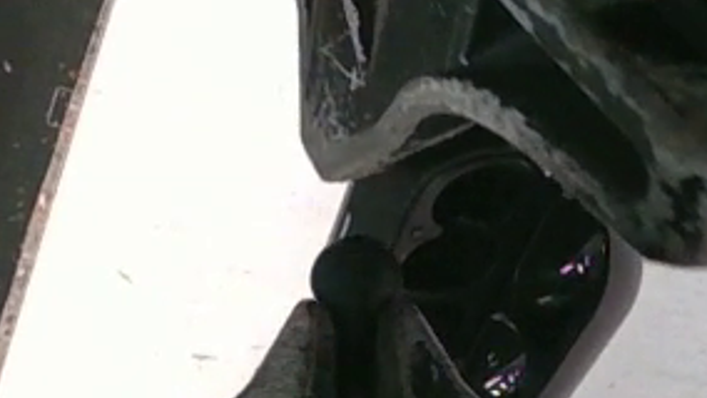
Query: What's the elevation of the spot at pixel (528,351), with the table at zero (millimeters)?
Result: 125mm
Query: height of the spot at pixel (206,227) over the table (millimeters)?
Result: 0mm
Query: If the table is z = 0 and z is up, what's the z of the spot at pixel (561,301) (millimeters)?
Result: 126mm
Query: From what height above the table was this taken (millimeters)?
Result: 250mm
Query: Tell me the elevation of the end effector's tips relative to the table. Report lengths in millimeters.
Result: 137mm
